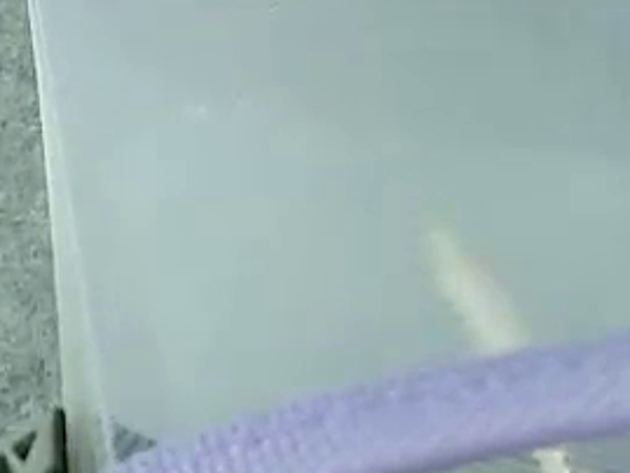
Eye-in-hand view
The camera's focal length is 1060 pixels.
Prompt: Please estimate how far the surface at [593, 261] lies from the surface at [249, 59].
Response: approximately 0.100 m

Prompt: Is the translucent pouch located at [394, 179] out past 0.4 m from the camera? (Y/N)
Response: N

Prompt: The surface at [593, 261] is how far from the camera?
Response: approximately 0.277 m

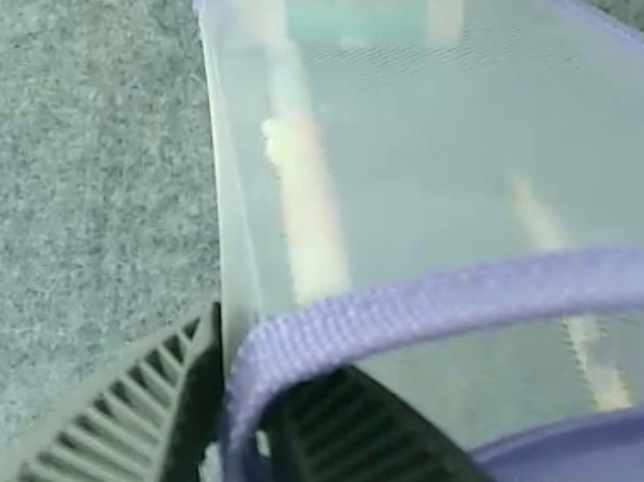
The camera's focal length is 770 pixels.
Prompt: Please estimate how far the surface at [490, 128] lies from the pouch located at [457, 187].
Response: approximately 0.026 m

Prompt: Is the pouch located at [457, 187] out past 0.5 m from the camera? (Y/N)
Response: N

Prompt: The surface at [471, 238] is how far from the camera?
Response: approximately 0.242 m

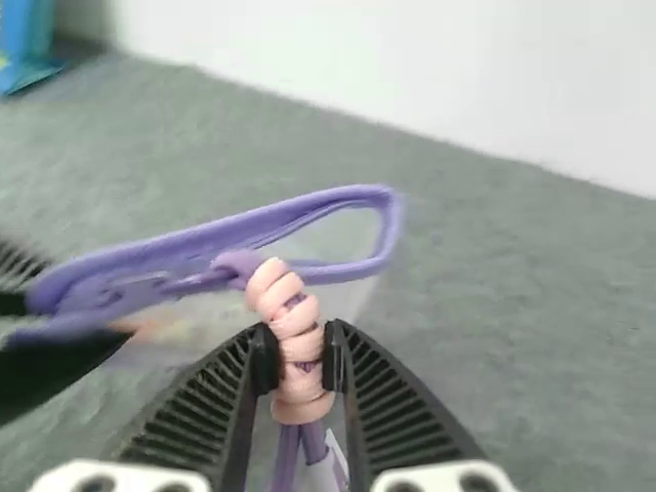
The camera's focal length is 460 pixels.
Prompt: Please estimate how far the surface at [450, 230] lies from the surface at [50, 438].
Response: approximately 0.351 m

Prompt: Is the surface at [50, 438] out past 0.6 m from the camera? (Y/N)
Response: N

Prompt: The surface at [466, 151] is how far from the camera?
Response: approximately 0.529 m

